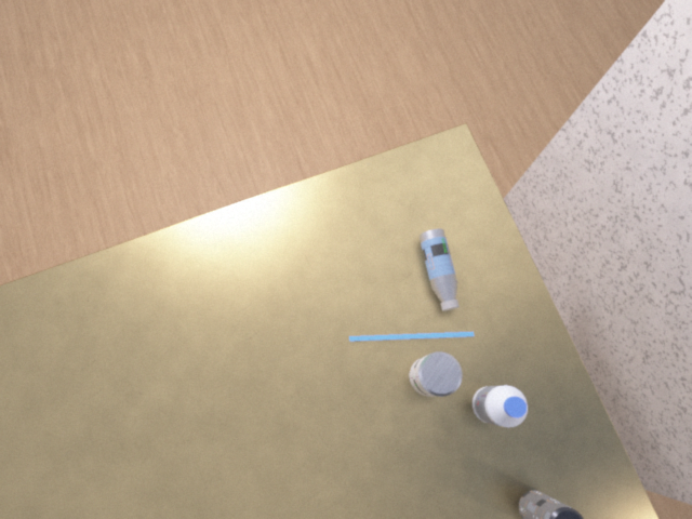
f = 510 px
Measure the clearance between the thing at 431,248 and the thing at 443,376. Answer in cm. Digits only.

8.1

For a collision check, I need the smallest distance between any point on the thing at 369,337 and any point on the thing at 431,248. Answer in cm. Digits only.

3.8

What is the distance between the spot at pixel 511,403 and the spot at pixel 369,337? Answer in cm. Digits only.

26.3

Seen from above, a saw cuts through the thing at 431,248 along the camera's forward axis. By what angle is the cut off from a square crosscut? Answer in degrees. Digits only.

78

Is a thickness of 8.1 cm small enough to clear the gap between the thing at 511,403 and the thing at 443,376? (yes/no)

no

